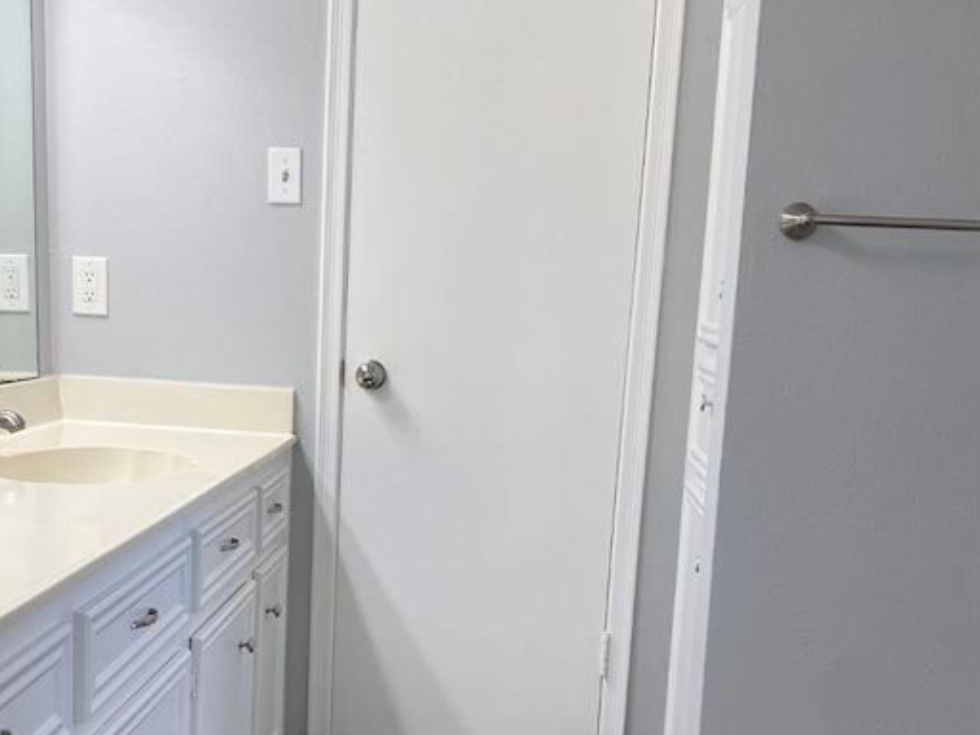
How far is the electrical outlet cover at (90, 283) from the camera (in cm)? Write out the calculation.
Endpoints: (90, 256), (90, 318)
True size ~ 14.1 cm
Size in the image = 318 - 256 = 62 px
Focal length ~ 1220 px
Distance = focal length * true size / size in the image = 1220 * 14.1 / 62 = 277.5 cm
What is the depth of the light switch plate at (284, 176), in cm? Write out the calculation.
Endpoints: (284, 147), (284, 206)
True size ~ 13.0 cm
Size in the image = 206 - 147 = 59 px
Distance = focal length * true size / size in the image = 1220 * 13.0 / 59 = 268.8 cm
